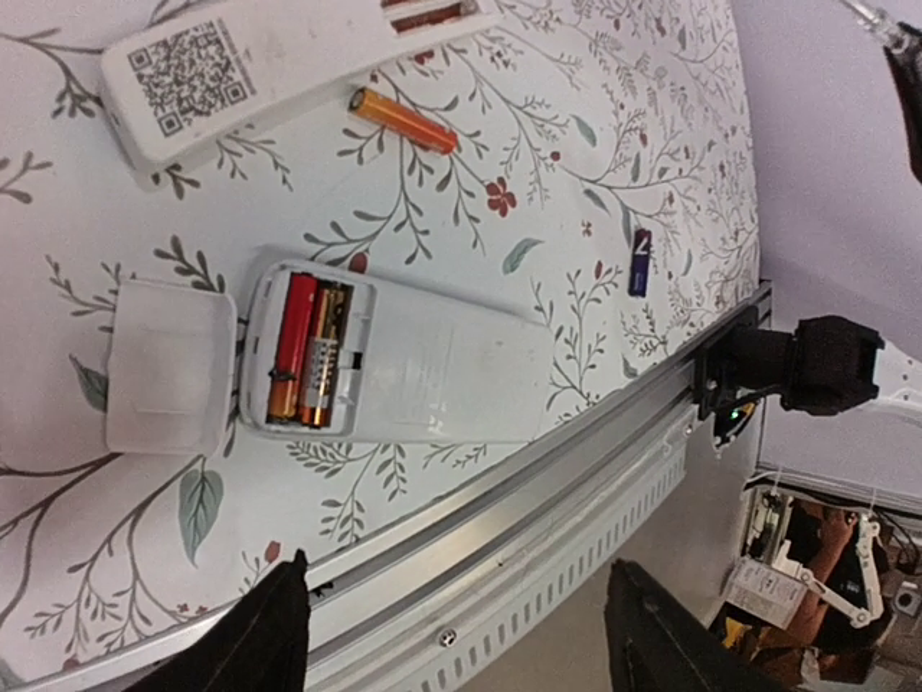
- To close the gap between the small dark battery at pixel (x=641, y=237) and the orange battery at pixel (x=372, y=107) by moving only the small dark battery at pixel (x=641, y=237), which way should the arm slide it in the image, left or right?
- left
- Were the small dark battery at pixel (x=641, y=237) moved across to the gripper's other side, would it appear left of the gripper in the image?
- yes
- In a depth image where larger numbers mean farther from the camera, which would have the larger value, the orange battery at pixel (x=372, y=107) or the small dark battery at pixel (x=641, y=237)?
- the small dark battery
